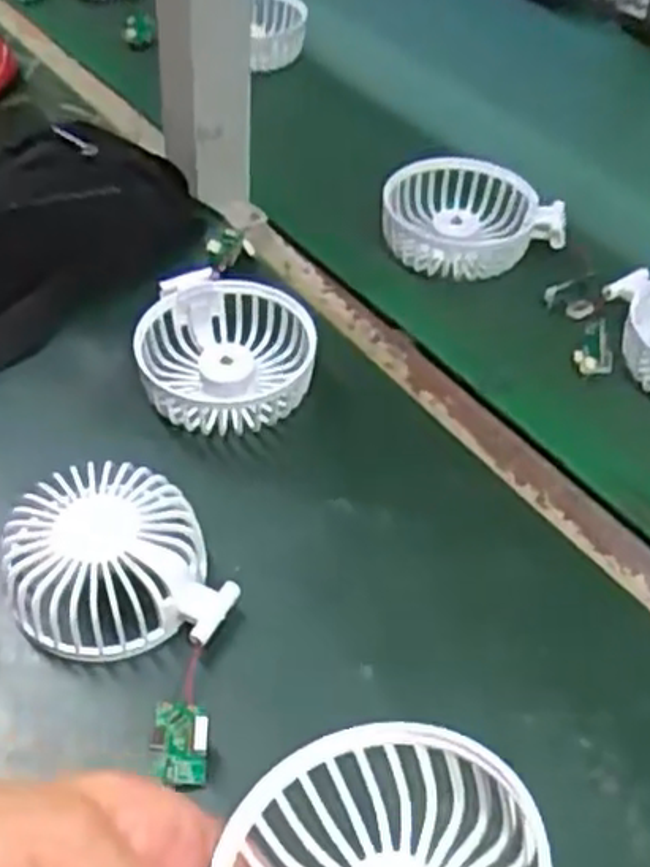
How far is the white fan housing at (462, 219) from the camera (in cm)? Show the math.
Endpoints: (381, 219), (567, 219)
True size ≈ 11.2 cm
Apparent size = 567 - 381 = 186 px
Focal length ≈ 980 px
Depth = focal length · true size / apparent size = 980 · 11.2 / 186 = 59.0 cm
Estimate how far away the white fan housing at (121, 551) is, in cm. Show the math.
Endpoints: (6, 589), (239, 589)
True size ≈ 10.1 cm
Apparent size = 239 - 6 = 233 px
Depth = focal length · true size / apparent size = 980 · 10.1 / 233 = 42.5 cm
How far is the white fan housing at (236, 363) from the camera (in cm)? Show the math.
Endpoints: (132, 352), (317, 352)
True size ≈ 9.7 cm
Apparent size = 317 - 132 = 185 px
Depth = focal length · true size / apparent size = 980 · 9.7 / 185 = 51.4 cm
